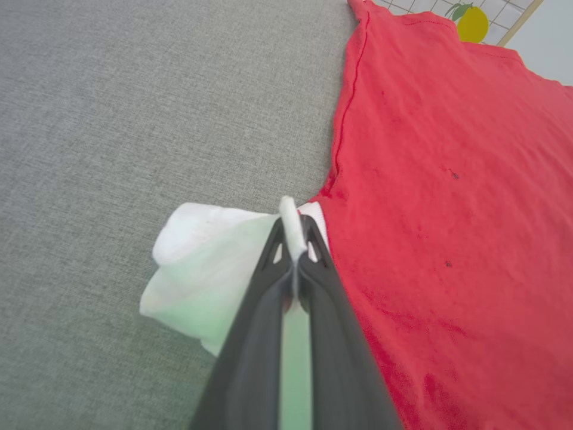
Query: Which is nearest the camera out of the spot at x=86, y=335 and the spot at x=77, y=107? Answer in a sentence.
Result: The nearer to the camera, of the spot at x=86, y=335 and the spot at x=77, y=107, is the spot at x=86, y=335.
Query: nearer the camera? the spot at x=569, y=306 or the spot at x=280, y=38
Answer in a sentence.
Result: Of the spot at x=280, y=38 and the spot at x=569, y=306, the one nearer the lens is the spot at x=569, y=306.
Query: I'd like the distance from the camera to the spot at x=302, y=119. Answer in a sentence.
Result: From the viewpoint of this photo, the spot at x=302, y=119 is 18.8 centimetres away.
